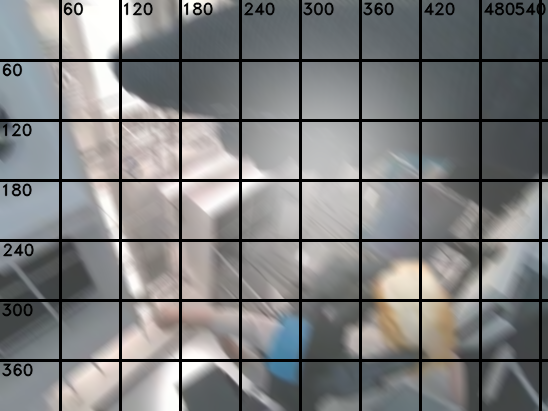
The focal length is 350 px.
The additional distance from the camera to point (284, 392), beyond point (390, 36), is 0.193m.
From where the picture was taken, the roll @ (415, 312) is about 0.259m away.
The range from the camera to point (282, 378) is 0.274m.
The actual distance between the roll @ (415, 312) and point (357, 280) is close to 0.062m.
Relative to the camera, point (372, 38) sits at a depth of 0.085m.
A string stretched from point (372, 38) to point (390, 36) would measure 0.004m.
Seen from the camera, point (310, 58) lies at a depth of 0.089m.
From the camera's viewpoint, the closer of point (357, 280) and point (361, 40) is point (361, 40).
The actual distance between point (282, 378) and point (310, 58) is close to 0.257m.
